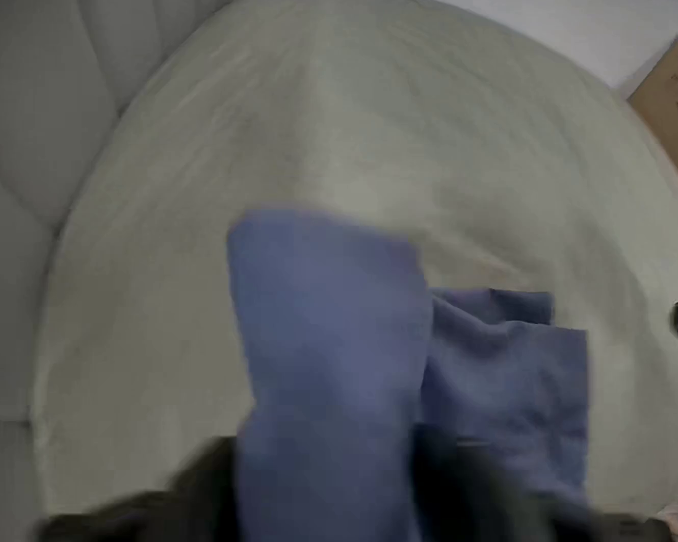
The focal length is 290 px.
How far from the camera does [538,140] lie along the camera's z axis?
0.895 feet

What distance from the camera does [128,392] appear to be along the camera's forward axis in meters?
0.140

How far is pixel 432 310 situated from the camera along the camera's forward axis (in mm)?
168

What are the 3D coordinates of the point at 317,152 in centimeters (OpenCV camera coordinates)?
(-1.6, -9.3, 21.4)

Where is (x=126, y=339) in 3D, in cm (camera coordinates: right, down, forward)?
(-14.0, 4.0, 15.3)

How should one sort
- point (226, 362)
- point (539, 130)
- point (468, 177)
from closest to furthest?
point (226, 362) < point (468, 177) < point (539, 130)

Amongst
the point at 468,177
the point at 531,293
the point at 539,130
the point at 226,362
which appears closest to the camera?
the point at 226,362

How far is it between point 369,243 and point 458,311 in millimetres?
69

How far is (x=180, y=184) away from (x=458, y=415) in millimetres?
249

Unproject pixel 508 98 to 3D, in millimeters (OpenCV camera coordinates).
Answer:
(225, -243, 309)

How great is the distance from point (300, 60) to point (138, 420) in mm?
374

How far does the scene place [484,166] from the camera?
9.11 inches

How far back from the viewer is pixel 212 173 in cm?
19.8

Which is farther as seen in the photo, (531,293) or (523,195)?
(523,195)

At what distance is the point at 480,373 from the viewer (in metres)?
0.162

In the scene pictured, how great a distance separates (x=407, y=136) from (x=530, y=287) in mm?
159

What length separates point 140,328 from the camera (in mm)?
157

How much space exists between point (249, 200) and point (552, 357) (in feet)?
0.803

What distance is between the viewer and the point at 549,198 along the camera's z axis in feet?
0.756

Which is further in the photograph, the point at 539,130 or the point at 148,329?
the point at 539,130

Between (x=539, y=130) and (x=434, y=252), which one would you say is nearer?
(x=434, y=252)

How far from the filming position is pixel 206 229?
0.181 metres

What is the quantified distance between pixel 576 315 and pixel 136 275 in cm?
33.0
